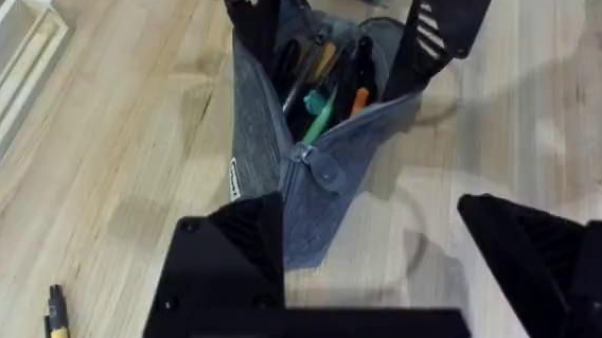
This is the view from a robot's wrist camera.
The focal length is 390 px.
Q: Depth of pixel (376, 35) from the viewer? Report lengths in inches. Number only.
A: 13.0
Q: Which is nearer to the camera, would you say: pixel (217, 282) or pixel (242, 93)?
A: pixel (217, 282)
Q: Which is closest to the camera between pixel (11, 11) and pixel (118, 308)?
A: pixel (118, 308)
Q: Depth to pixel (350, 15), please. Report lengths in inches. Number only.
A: 15.9
